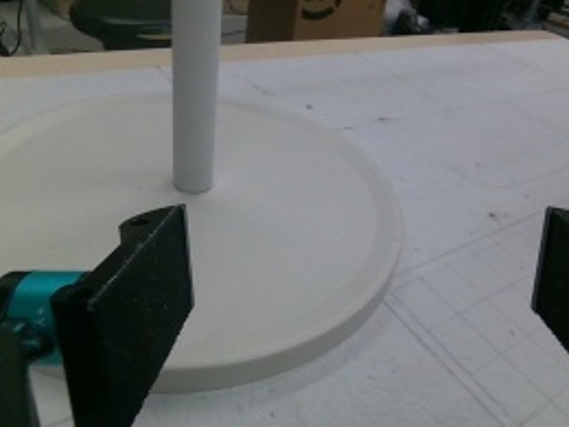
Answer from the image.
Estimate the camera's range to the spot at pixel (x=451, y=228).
Depth: 0.253 m.
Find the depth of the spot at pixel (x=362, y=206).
Roughly 0.240 m from the viewpoint.
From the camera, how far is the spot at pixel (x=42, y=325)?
It's about 0.077 m away.
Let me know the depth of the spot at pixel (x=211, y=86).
I'd estimate 0.201 m.
